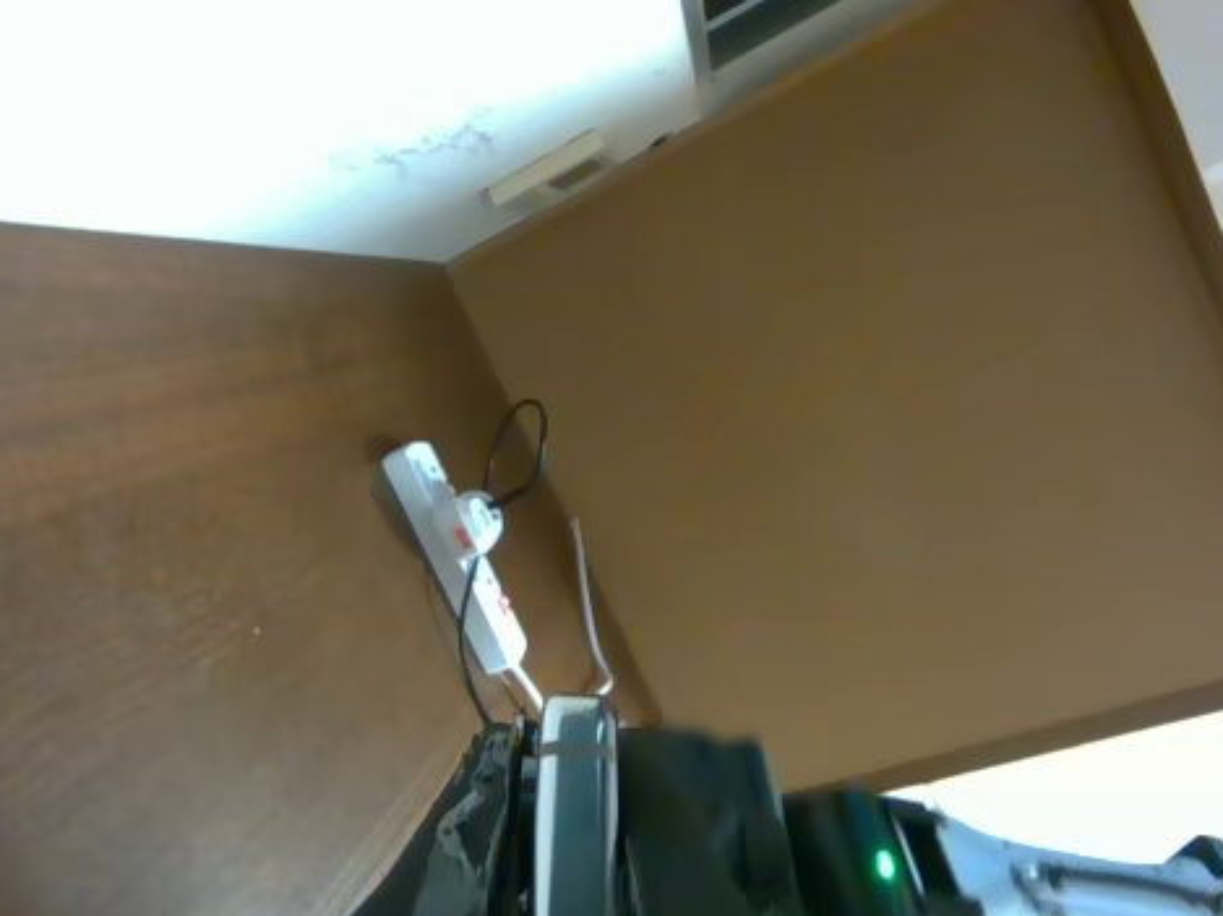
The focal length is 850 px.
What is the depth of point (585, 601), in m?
1.03
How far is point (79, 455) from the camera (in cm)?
41.5
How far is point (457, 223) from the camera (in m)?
0.90
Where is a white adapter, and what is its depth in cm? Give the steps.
Pixel: (455, 520)
Opposite edges: (418, 442), (522, 659)
Span in the image = sqrt((522 - 418)**2 + (659 - 442)**2) = 241 px
Actual span ~ 20.7 cm
Distance from the camera = focal length * actual span / span in the image = 850 * 20.7 / 241 = 73.0 cm
